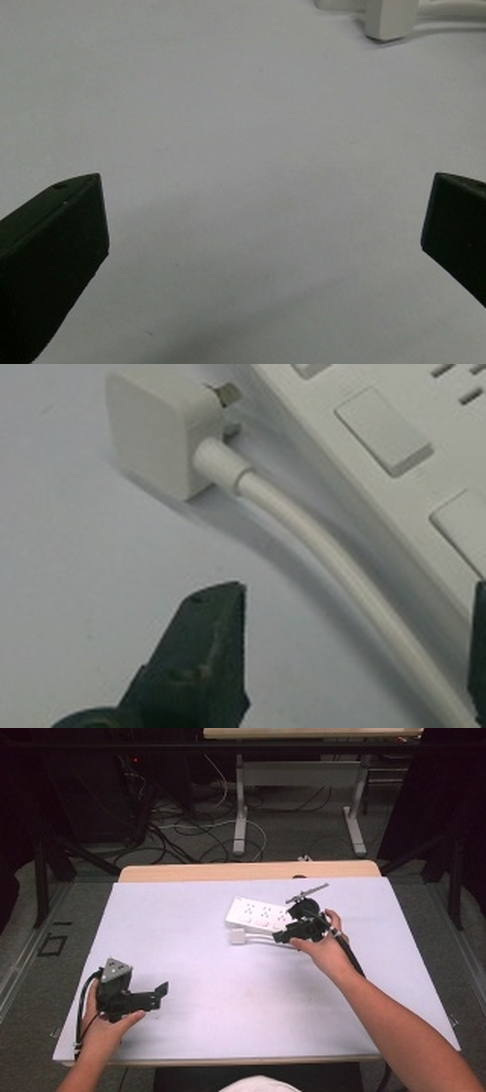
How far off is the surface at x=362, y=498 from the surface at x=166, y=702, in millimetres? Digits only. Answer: 104
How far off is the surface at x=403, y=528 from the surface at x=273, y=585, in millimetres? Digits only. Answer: 47
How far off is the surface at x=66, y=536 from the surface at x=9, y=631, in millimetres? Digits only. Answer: 37
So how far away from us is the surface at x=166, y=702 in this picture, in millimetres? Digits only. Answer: 73
